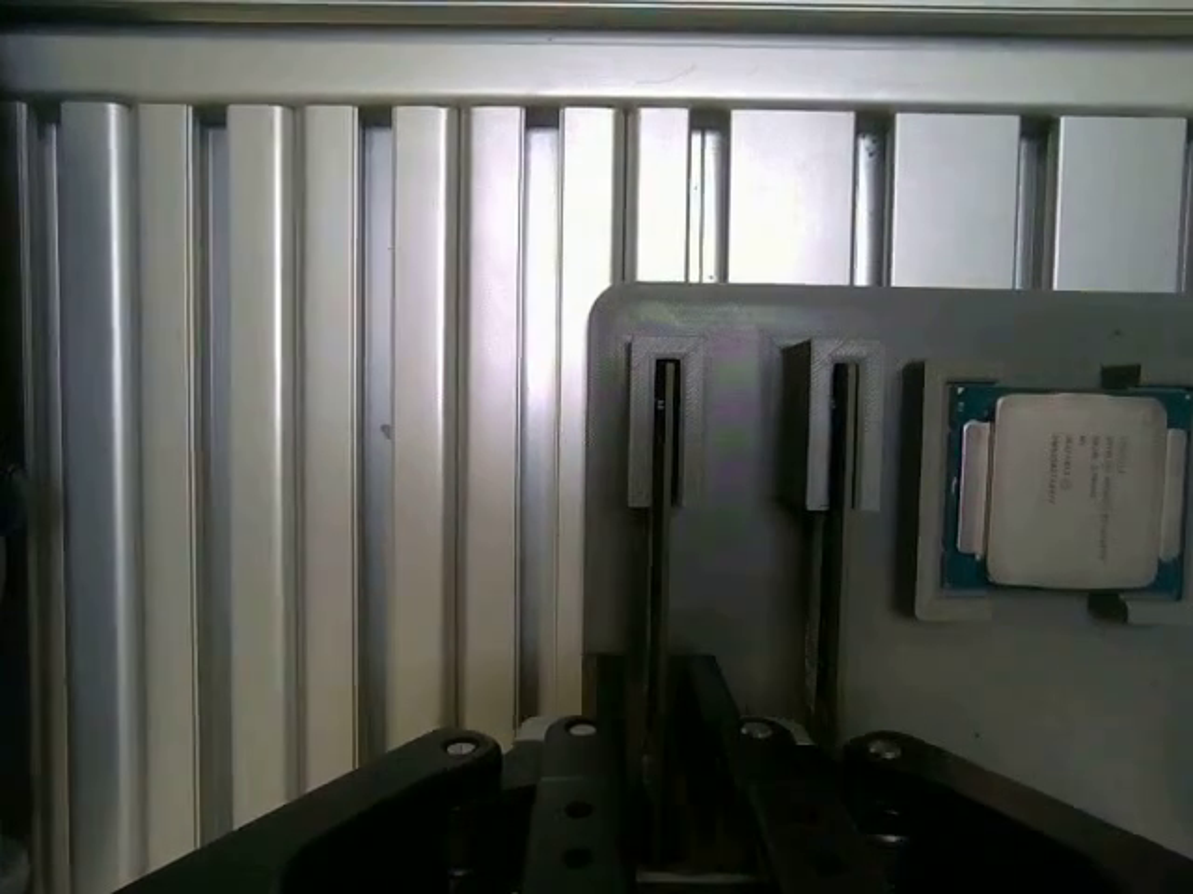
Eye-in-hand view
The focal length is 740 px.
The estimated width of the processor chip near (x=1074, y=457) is 38mm.
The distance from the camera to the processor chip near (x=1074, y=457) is 156mm.
